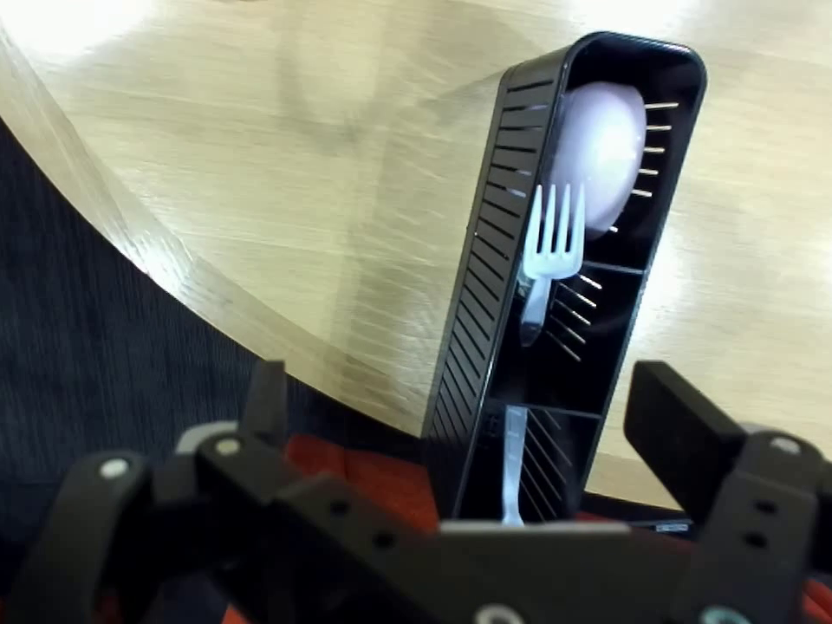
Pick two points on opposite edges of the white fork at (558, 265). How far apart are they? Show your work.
Real span: about 2.5 cm
Opposite edges: (521, 263), (579, 267)
Apparent span = sqrt((579 - 521)^2 + (267 - 263)^2) = 58 px
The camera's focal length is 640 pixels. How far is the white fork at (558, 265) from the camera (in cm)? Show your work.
Distance from the camera = focal length * real span / apparent span = 640 * 2.5 / 58 = 27.6 cm
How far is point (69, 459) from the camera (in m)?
1.020
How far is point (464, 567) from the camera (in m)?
0.077
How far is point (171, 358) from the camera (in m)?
0.993
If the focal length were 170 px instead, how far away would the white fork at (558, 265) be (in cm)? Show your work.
Distance from the camera = focal length * real span / apparent span = 170 * 2.5 / 58 = 7.3 cm
